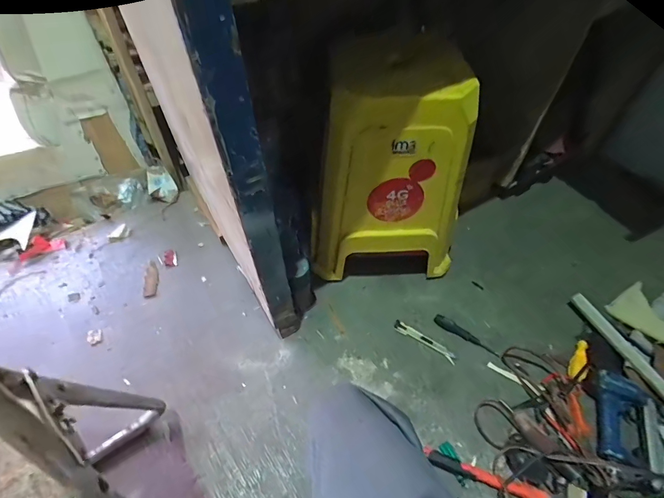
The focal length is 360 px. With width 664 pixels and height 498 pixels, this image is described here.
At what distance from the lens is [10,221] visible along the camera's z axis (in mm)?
1024

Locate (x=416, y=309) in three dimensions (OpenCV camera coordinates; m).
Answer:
(0.208, 0.149, 0.880)

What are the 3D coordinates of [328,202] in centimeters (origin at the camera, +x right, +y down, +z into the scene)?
(-0.7, -9.8, 75.7)

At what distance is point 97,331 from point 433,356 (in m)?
0.788

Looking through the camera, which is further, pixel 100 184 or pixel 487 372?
pixel 100 184

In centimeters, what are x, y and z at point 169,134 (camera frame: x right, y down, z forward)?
(-44.4, -31.4, 97.4)

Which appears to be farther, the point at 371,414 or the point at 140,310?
the point at 140,310

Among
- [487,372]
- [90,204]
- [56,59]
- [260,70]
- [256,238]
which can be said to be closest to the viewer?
[256,238]

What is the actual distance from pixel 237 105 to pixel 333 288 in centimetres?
58.5

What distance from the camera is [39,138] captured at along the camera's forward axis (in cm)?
101.2

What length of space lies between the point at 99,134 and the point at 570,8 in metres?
1.272

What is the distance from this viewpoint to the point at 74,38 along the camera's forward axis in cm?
93.6

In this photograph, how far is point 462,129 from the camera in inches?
24.49

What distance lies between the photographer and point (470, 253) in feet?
3.114

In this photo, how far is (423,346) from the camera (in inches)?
32.76

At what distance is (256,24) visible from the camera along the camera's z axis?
65.4 centimetres

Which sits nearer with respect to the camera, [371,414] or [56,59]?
[371,414]

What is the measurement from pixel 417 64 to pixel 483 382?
701 mm

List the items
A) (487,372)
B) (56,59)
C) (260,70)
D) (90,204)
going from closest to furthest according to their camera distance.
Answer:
(260,70)
(487,372)
(56,59)
(90,204)

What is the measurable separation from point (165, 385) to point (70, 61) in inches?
35.10

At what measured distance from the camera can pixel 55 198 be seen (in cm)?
115.9

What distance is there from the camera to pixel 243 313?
0.868 meters

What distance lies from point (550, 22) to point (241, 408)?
1.075 meters
